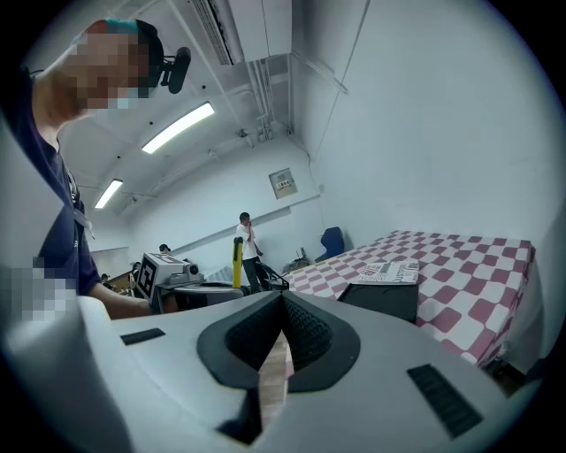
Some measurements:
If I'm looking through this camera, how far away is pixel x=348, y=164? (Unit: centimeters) around 137.4 cm
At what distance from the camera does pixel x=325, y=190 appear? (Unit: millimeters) around 2437 mm
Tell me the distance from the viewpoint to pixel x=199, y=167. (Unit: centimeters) around 272.2 cm
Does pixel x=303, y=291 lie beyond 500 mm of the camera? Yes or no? yes
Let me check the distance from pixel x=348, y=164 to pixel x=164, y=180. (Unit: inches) around 147.3 in
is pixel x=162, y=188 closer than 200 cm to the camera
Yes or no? no
